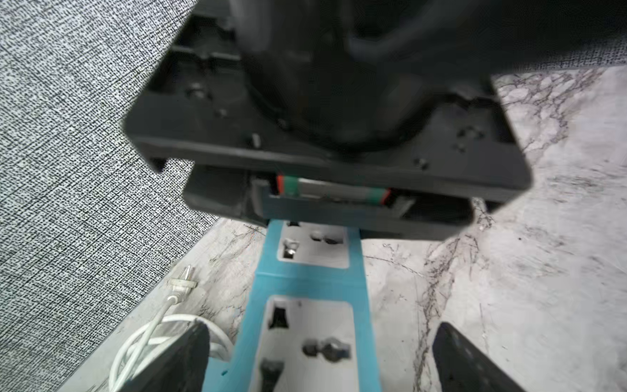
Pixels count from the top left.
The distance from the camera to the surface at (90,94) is 13.1 in.
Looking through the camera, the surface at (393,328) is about 7.8 in away.
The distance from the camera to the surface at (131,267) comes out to 15.8 in.
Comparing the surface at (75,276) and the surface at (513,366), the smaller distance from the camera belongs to the surface at (513,366).
